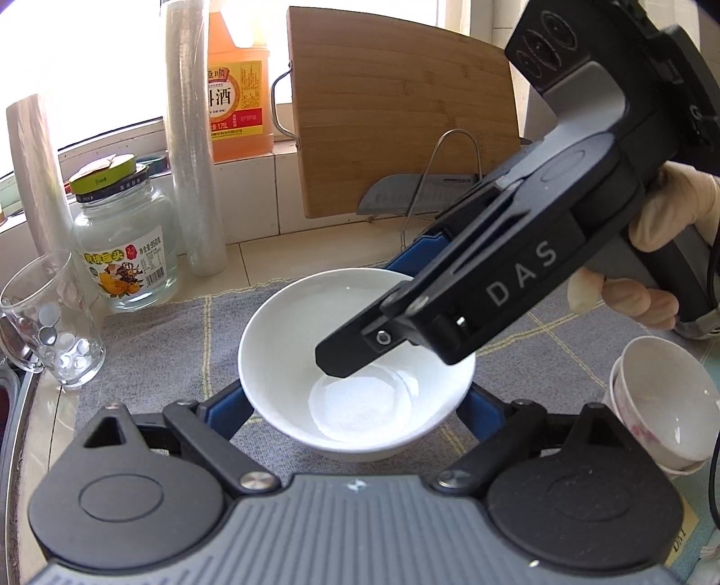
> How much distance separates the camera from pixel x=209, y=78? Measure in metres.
roughly 0.290m
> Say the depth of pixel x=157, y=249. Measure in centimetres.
roughly 28.1cm
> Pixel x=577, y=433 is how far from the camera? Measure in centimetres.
roughly 6.8cm
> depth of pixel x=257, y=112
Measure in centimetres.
roughly 33.9cm
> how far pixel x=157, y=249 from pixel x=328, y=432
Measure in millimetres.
roughly 248mm
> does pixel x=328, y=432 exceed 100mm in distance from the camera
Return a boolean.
true
